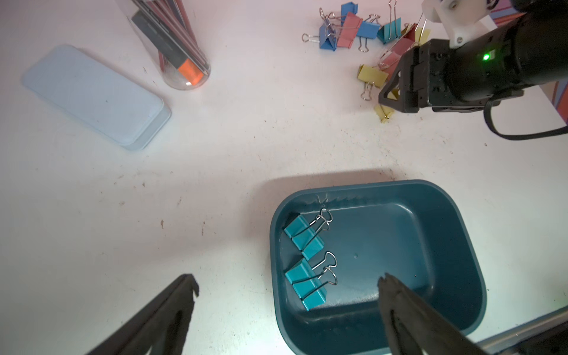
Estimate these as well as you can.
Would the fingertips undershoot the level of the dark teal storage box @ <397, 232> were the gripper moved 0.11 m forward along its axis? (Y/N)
Y

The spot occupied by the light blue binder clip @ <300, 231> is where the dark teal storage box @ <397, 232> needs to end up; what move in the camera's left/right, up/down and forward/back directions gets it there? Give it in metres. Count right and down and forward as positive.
[-0.15, -0.01, -0.03]

